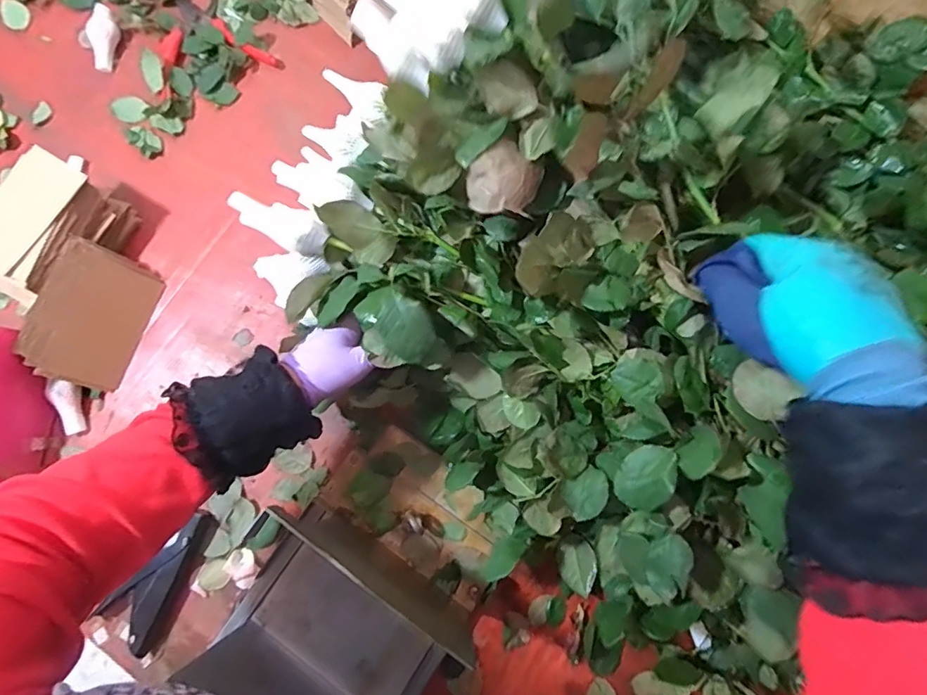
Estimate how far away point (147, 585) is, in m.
0.542
